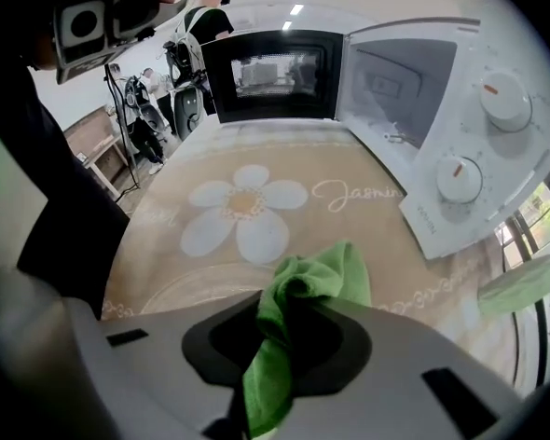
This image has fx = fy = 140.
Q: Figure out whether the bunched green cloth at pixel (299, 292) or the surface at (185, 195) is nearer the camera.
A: The bunched green cloth at pixel (299, 292)
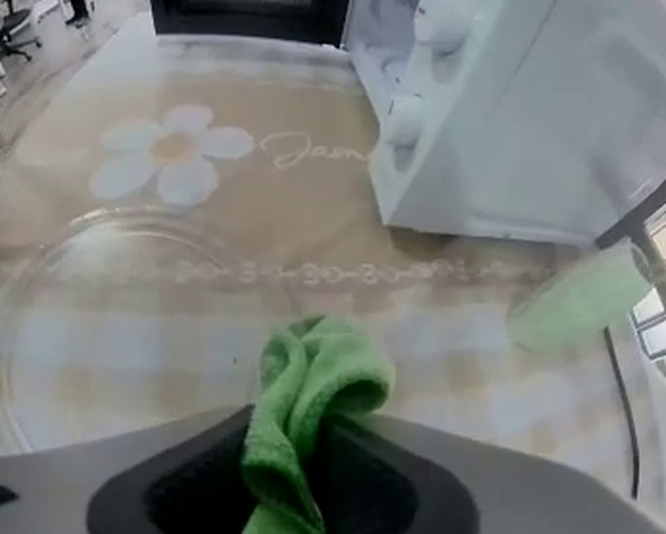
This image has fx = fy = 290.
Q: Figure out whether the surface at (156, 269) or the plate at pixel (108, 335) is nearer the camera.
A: The plate at pixel (108, 335)
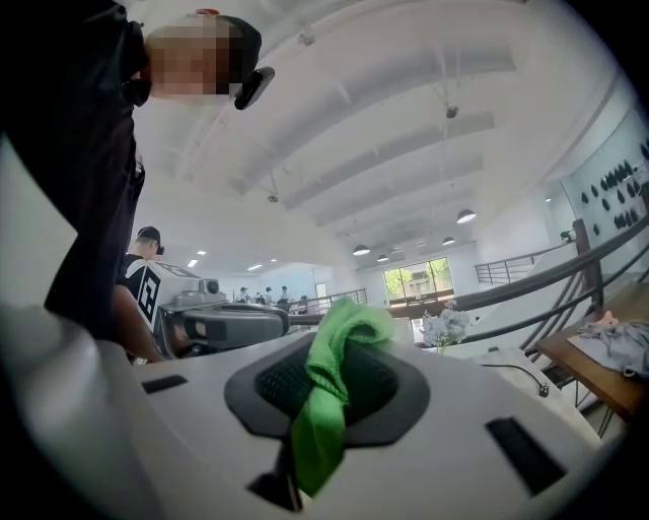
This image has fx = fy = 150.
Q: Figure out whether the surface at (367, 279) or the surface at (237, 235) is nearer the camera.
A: The surface at (237, 235)
